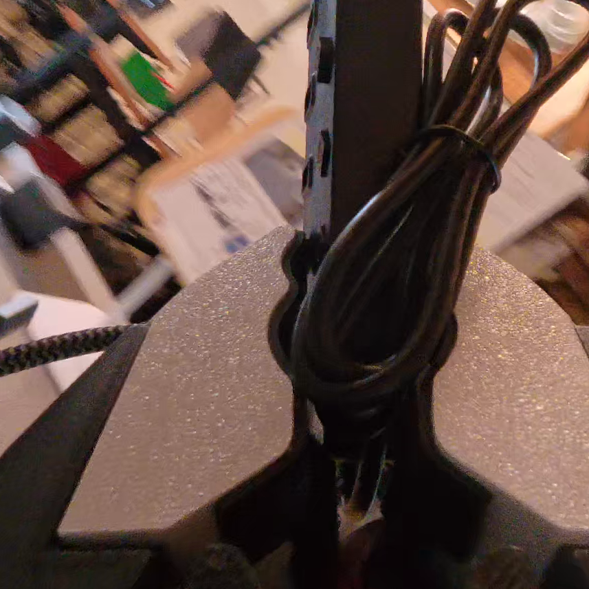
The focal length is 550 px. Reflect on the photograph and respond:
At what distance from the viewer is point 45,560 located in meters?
0.066

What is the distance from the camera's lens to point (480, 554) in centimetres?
7.0

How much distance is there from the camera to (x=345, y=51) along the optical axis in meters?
0.102

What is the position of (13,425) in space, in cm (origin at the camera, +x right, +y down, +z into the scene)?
(-22.4, 10.5, 49.8)

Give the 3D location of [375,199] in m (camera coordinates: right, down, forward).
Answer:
(0.015, -0.017, 0.093)

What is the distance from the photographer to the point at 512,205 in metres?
0.612

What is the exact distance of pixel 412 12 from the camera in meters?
0.103

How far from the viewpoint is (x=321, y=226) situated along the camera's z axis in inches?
4.33

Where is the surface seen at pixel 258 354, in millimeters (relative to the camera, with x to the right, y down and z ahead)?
(-5, 9, 90)

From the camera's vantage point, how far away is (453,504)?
0.231 feet

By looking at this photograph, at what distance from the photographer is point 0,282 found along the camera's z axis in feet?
2.027

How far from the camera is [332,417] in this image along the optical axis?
3.96 inches
